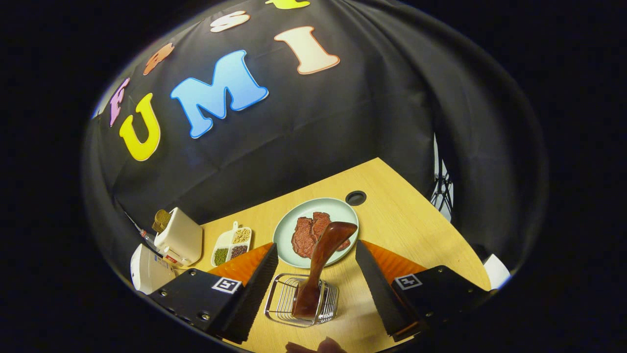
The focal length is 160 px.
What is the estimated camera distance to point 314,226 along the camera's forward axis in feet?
1.063

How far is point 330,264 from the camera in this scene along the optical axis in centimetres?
25.4

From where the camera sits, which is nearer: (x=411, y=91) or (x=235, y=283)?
(x=235, y=283)

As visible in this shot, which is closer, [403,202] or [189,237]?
[403,202]

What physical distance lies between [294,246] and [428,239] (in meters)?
0.269

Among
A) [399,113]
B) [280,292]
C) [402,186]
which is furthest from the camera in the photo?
[399,113]

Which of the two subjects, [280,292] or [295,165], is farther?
[295,165]

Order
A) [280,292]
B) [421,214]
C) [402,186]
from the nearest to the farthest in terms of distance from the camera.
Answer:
[280,292] → [421,214] → [402,186]

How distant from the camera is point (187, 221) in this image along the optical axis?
435 mm

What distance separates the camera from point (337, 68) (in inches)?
17.64

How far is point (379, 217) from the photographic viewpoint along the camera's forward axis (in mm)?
306

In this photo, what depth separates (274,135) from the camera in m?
0.540

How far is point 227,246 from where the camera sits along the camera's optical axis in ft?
1.185

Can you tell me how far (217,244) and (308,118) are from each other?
572 millimetres

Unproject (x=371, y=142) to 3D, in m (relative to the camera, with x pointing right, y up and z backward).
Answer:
(0.226, 0.171, -0.602)

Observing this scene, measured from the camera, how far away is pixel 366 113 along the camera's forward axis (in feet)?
1.765

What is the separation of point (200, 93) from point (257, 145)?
13.91 inches

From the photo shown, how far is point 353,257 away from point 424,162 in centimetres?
55.9

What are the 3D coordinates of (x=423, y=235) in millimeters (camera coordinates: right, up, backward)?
(199, -116, -224)

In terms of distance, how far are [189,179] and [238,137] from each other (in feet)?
1.016

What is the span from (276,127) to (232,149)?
0.190 metres

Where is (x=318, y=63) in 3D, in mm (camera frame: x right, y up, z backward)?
(8, 491, -431)

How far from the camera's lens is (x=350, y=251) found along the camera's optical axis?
0.265 m
